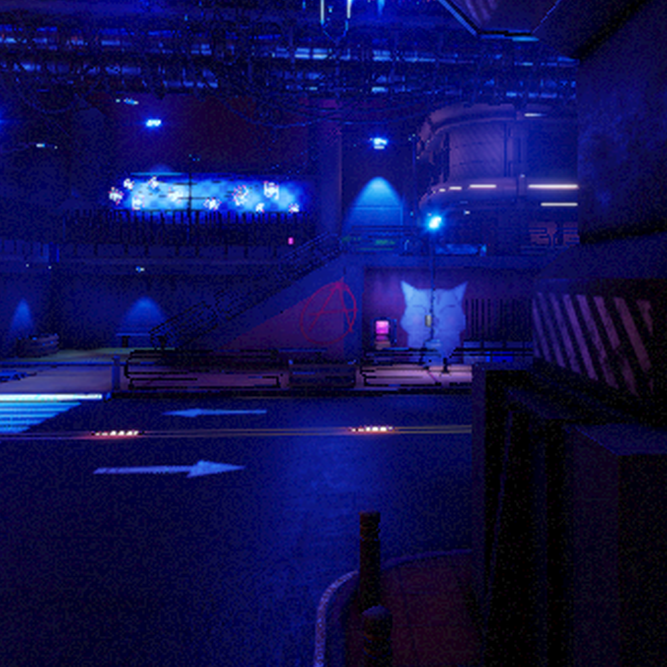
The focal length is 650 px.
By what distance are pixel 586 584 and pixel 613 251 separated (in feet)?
8.55

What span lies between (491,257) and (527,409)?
75.5 ft

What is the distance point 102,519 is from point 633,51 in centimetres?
1015

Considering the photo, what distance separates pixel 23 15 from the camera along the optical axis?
21.2 metres

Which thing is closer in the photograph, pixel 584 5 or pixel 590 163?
pixel 584 5

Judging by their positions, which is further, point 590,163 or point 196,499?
point 196,499

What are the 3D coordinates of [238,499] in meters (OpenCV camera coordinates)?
(-1.56, 2.78, 11.97)

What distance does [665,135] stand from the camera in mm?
4527

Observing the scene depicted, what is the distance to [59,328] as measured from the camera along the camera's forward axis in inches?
1360

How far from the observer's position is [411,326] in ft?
92.1

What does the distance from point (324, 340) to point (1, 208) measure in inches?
596

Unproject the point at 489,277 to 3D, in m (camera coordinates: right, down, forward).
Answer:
(6.92, -2.56, 27.84)

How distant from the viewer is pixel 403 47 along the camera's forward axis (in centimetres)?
2133

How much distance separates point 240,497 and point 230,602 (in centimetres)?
380

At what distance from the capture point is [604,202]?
18.7ft

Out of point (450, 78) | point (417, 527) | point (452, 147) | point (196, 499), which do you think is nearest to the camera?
point (417, 527)

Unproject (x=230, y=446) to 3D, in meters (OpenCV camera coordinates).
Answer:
(-2.24, 2.45, 15.61)

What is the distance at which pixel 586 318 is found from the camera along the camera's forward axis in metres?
5.22

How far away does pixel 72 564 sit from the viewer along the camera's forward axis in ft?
31.4

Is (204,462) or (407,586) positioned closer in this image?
(407,586)

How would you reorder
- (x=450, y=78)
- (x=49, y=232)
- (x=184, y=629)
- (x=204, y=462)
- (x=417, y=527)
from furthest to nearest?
(x=49, y=232)
(x=450, y=78)
(x=204, y=462)
(x=417, y=527)
(x=184, y=629)

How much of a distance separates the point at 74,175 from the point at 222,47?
17.1m

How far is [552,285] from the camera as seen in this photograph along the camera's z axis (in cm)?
608
